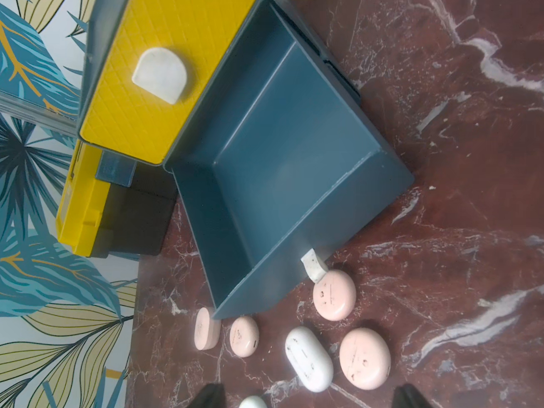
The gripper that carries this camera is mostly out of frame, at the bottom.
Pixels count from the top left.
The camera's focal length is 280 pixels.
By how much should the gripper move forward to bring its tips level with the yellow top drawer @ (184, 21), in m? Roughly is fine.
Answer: Around 0.20 metres.
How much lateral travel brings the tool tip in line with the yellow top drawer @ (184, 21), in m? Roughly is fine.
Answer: Left: 0.09 metres.
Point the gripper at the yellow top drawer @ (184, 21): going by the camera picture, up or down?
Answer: Up.
